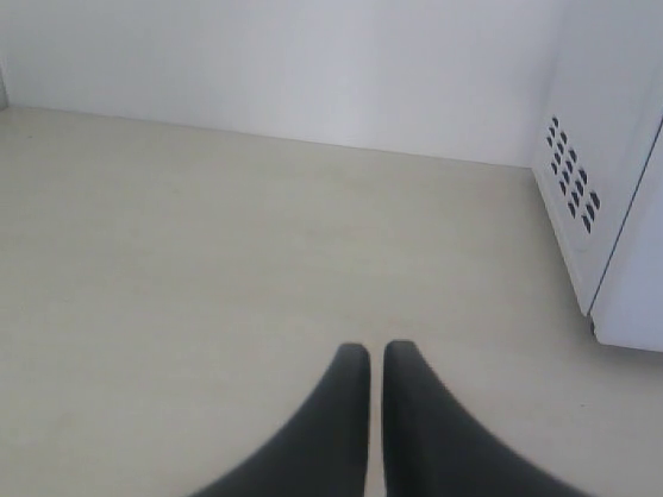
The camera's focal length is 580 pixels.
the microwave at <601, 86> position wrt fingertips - right 172 mm; up 30 mm; forward 376 mm
